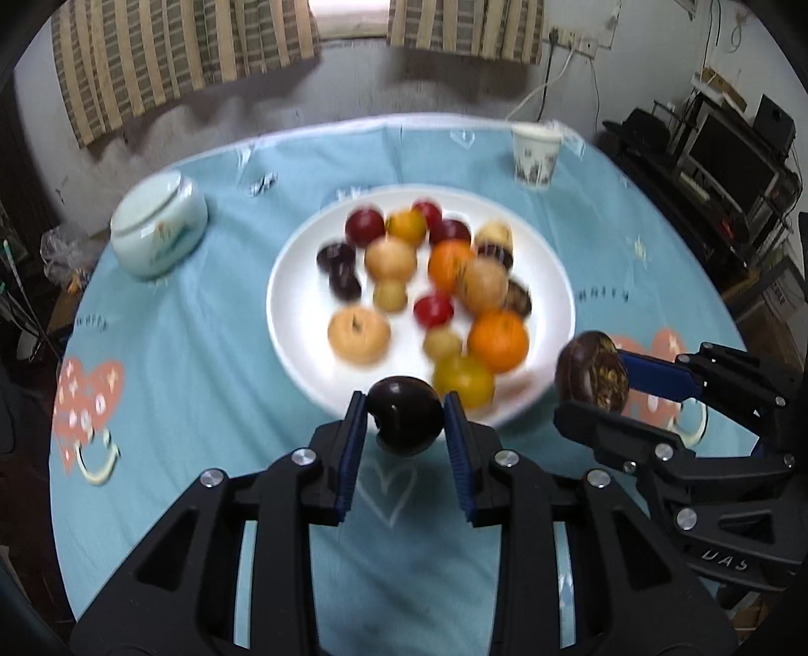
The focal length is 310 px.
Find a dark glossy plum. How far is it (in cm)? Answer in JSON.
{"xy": [405, 408], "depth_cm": 11.0}
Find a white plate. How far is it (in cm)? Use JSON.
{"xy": [301, 304], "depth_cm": 25.1}
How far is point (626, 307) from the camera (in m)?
0.268
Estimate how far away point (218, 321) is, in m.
0.247
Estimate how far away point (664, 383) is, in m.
0.104
